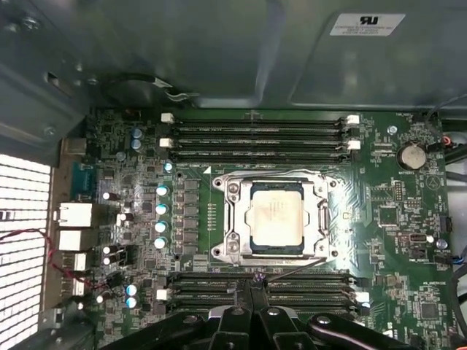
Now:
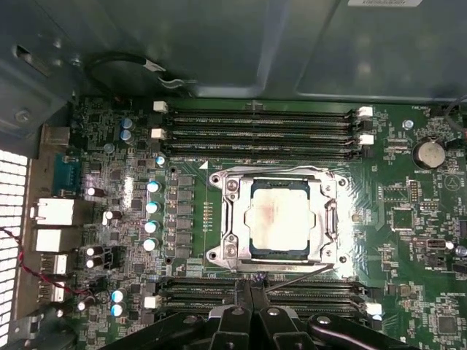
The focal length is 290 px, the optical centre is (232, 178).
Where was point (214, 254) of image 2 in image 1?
[218, 251]
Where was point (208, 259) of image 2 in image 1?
[212, 255]
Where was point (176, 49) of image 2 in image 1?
[183, 69]
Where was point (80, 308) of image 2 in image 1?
[99, 301]
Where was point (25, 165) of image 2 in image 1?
[48, 174]
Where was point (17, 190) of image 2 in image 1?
[42, 196]
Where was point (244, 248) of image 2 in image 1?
[245, 244]
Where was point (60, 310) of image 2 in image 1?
[80, 303]
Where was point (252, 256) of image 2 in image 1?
[253, 251]
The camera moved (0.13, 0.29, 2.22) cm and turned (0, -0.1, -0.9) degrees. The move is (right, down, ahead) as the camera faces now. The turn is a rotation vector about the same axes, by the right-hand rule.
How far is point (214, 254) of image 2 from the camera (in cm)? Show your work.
Same point in image 1: (218, 251)
Lens distortion: small
Corrected for the turn = (218, 251) rotated by (0, 0.1, 0.9) degrees = (217, 251)
Shift in x = 217 − 214 = 3 px, too small to triangulate
Depth by eye ≈ 21.4 cm
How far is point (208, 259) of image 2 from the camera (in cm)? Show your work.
Same point in image 1: (212, 255)
Lens distortion: small
Corrected for the turn = (212, 255) rotated by (0, 0.1, 0.9) degrees = (211, 255)
Shift in y = 255 − 259 = -4 px, too small to triangulate
Depth by eye ≈ 21.0 cm
